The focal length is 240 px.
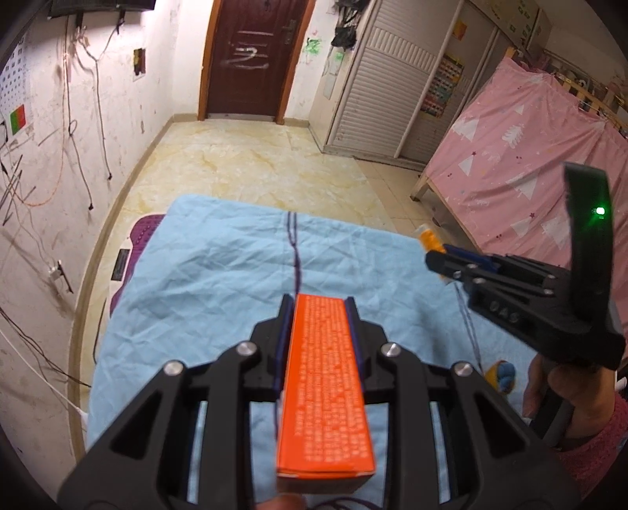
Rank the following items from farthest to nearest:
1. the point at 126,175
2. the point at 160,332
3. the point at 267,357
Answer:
the point at 126,175 → the point at 160,332 → the point at 267,357

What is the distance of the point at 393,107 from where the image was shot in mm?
1794

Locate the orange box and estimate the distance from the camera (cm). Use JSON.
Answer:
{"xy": [324, 376], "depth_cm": 6.9}

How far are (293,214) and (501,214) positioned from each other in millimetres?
1498

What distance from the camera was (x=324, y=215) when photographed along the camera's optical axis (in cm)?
148.7

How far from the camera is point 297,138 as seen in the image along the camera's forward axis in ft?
7.008

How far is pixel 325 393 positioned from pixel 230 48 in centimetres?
252.3

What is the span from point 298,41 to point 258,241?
2351mm

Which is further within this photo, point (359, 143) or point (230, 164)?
point (359, 143)

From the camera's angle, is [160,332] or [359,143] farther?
[359,143]

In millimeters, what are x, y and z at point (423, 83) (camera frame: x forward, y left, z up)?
(1623, -936, 1450)

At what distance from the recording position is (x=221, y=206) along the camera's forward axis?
0.245 metres

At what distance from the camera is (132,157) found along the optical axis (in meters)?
1.140

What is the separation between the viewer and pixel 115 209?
3.289 ft

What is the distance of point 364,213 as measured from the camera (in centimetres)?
161.0

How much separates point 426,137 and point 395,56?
0.970 metres

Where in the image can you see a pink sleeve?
(592, 451)

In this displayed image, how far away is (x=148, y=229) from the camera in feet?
3.185

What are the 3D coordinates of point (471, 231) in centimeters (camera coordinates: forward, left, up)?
(138.4, -102.9, 10.9)
